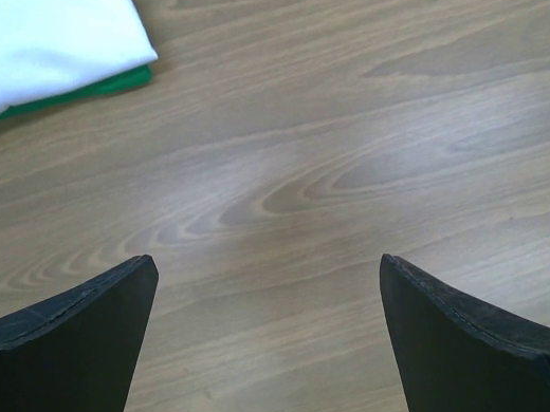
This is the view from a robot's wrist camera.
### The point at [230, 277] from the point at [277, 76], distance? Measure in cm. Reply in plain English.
Approximately 16.1 cm.

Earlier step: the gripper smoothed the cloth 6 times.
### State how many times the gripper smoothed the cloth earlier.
6 times

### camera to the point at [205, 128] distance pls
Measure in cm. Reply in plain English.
Roughly 32.3 cm.

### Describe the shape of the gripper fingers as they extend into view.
Tapered, narrowing to blunt points

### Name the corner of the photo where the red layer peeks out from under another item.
Top-left, but the layer is green, not red

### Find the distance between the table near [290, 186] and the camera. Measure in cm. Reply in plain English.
Approximately 32.4 cm.

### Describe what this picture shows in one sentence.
Two dark gripper fingers are above a mostly bare brown wood-grain surface, with a white cloth-like item over a green layer in the top-left corner.

